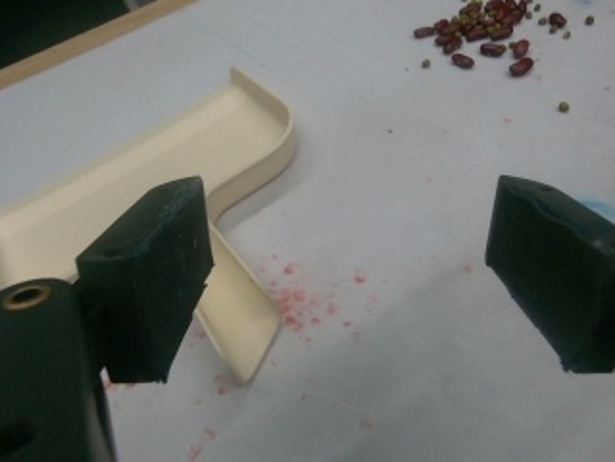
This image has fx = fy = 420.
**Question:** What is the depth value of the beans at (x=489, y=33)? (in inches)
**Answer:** It's 10.7 in away.

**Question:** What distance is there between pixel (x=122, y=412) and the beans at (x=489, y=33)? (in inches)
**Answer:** Around 11.9 in, point to point.

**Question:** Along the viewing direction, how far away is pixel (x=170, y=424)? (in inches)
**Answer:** 6.2 in from the camera.

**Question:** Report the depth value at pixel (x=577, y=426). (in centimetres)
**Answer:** 13.0 cm or so.

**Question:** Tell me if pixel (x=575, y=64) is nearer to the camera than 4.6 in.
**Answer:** No

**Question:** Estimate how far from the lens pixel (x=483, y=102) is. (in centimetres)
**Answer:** 23.5 cm or so.

